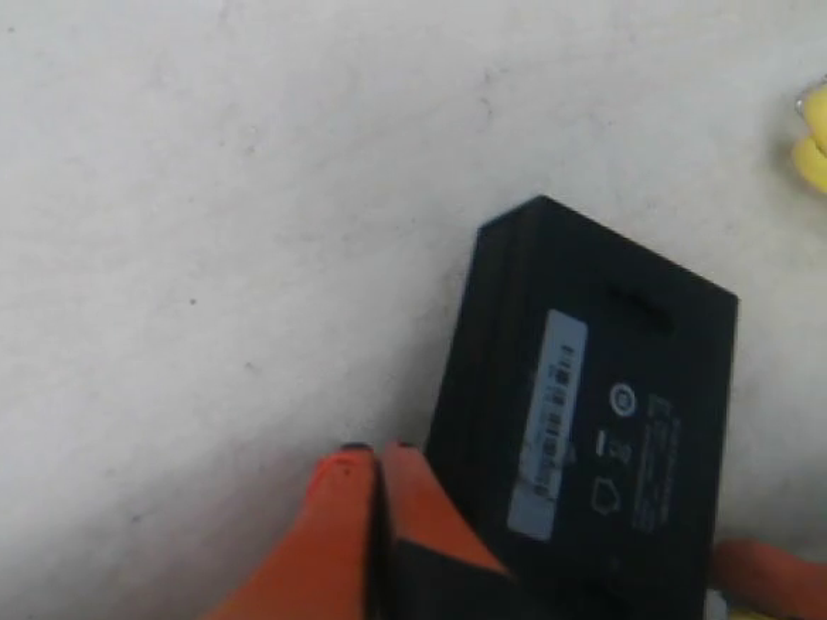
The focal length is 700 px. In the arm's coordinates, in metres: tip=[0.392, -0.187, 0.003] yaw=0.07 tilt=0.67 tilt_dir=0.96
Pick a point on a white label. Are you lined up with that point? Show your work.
White label: at (535, 494)
Where the gripper would land, going straight down: (346, 486)
Offset right in the picture ≈ 0.020 m
Offset up in the picture ≈ 0.001 m
Picture right, in the arm's axes = (cos(yaw), sin(yaw)) = (cos(0.07), sin(0.07)) = (0.998, 0.070)
Picture up, in the arm's axes = (-sin(yaw), cos(yaw)) = (-0.070, 0.998)
Move = offset right × picture right + offset up × picture up = 0.020 × (0.998, 0.070) + 0.001 × (-0.070, 0.998) = (0.020, 0.002) m
New position = tip + move = (0.392, -0.187) + (0.020, 0.002) = (0.412, -0.185) m
Length of the move = √(0.020² + 0.002²) = 0.02010 m
Lined up (within 0.02 m)? 0.02010 ≥ 0.02, so no
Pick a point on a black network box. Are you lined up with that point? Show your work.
Black network box: at (579, 425)
Where the gripper would land, going straight down: (346, 486)
Offset right in the picture ≈ 0.031 m
Offset up in the picture ≈ 0.011 m
Picture right, in the arm's axes = (cos(yaw), sin(yaw)) = (cos(0.07), sin(0.07)) = (0.998, 0.070)
Picture up, in the arm's axes = (-sin(yaw), cos(yaw)) = (-0.070, 0.998)
Move = offset right × picture right + offset up × picture up = 0.031 × (0.998, 0.070) + 0.011 × (-0.070, 0.998) = (0.030, 0.013) m
New position = tip + move = (0.392, -0.187) + (0.030, 0.013) = (0.422, -0.174) m
Length of the move = √(0.030² + 0.013²) = 0.033 m
Lined up (within 0.02 m)? 0.033 ≥ 0.02, so no
